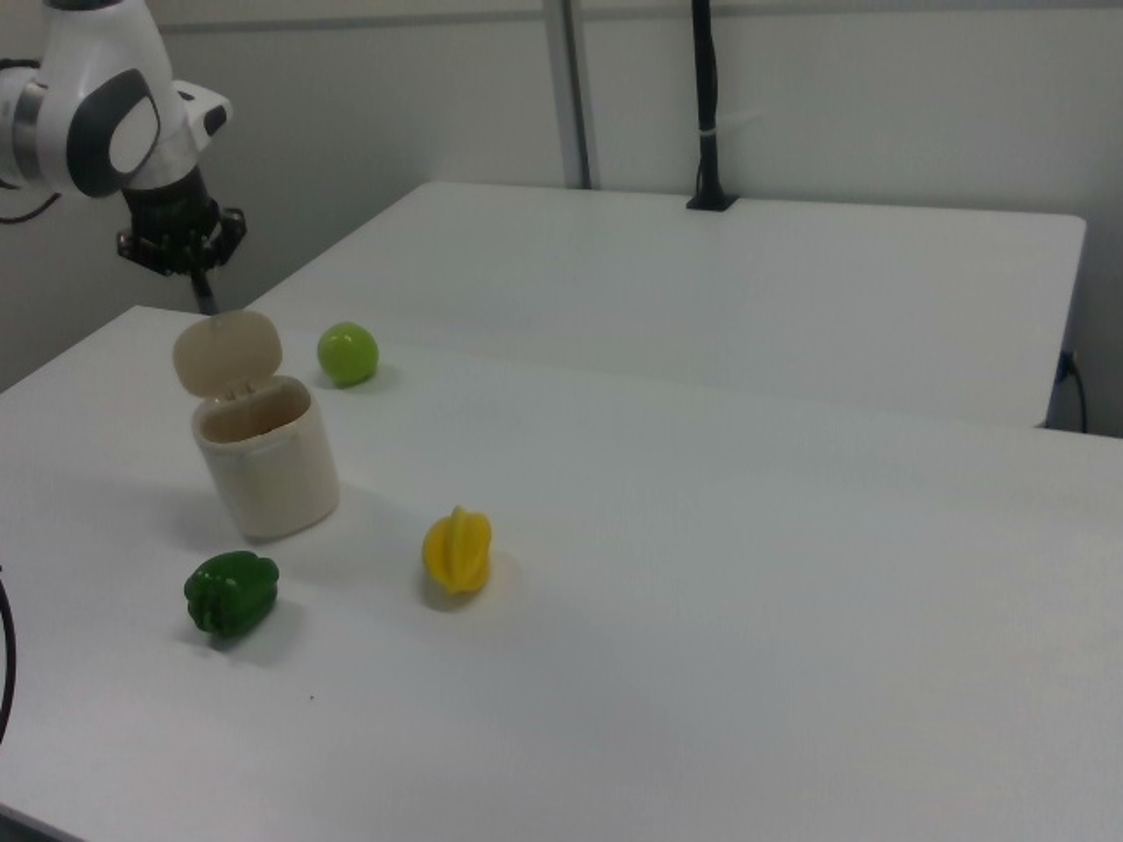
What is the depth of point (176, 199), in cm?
100.9
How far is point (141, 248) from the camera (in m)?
1.07
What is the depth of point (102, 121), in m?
0.84
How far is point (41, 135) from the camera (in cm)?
83.0
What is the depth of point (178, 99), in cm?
96.1
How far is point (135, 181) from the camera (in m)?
0.97
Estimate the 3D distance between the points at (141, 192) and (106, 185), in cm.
13.1
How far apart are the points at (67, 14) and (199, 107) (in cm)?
16.6
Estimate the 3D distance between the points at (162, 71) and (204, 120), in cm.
8.7
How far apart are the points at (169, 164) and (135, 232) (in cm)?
11.9
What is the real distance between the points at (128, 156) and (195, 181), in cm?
14.5
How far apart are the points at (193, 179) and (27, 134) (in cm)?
19.6
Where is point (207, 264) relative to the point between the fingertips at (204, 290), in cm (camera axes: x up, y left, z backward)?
2.2, -1.8, 4.4
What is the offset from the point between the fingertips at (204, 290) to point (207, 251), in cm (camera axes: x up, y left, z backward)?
3.6, -1.7, 3.9
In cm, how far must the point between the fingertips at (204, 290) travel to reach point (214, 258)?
6.0
